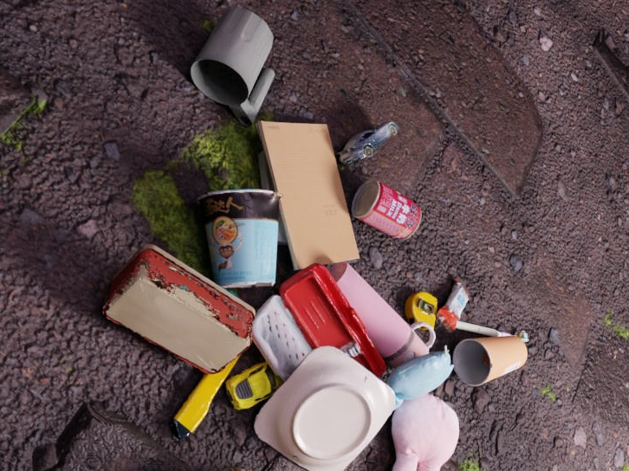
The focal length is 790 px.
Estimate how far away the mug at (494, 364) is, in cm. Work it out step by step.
Opposite edges: (452, 362), (528, 354)
Real size parallel to the image plane ≈ 12.8 cm
Size in the image = sqrt((528 - 452)^2 + (362 - 354)^2) = 76 px
Distance from the camera = focal length * real size / size in the image = 790 * 12.8 / 76 = 133.1 cm
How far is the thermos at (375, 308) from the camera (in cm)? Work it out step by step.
Opposite edges: (343, 262), (405, 362)
Real size parallel to the image plane ≈ 17.5 cm
Size in the image = sqrt((405 - 343)^2 + (362 - 262)^2) = 118 px
Distance from the camera = focal length * real size / size in the image = 790 * 17.5 / 118 = 117.2 cm
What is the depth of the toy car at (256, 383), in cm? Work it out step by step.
Opposite edges: (231, 403), (279, 378)
Real size parallel to the image plane ≈ 7.3 cm
Size in the image = sqrt((279 - 231)^2 + (403 - 378)^2) = 54 px
Distance from the camera = focal length * real size / size in the image = 790 * 7.3 / 54 = 106.8 cm
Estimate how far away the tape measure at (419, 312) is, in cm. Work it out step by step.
Opposite edges: (429, 292), (429, 326)
Real size parallel to the image plane ≈ 5.4 cm
Size in the image = 326 - 292 = 34 px
Distance from the camera = focal length * real size / size in the image = 790 * 5.4 / 34 = 125.5 cm
